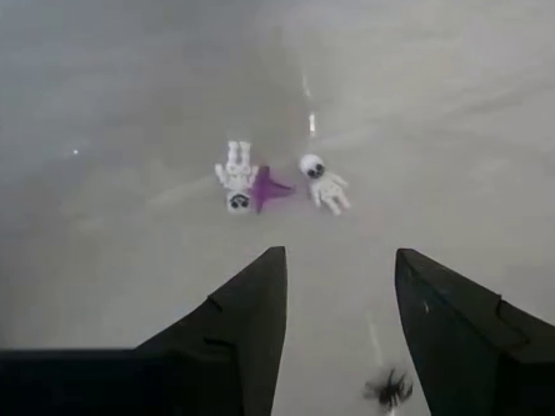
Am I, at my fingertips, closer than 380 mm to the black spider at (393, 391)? Yes
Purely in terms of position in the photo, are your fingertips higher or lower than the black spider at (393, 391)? Higher
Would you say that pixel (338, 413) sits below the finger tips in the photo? Yes
